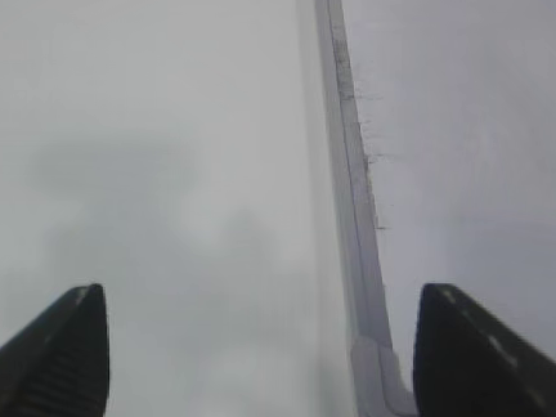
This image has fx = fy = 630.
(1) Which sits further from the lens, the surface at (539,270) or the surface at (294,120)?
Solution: The surface at (294,120).
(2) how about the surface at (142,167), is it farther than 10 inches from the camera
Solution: Yep.
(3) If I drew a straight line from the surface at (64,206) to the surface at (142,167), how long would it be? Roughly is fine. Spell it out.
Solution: Two inches.
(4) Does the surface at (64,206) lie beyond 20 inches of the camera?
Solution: Nope.
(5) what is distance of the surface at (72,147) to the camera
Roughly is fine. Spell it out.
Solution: Fifteen inches.
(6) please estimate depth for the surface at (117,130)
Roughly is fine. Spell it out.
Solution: Sixteen inches.
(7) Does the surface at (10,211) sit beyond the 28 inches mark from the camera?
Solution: Nope.
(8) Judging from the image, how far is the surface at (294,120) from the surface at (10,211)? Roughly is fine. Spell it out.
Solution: Seven inches.
